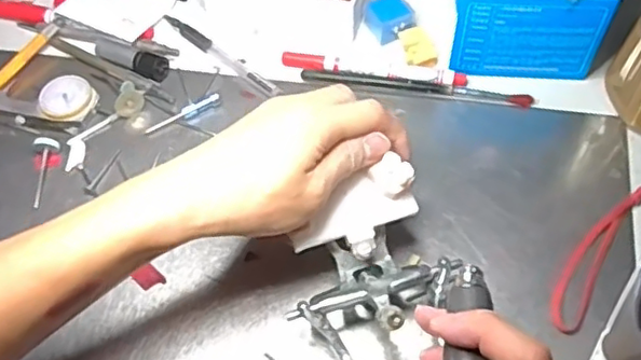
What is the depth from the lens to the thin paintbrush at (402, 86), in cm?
47.8
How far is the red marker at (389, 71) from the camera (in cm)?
48.5
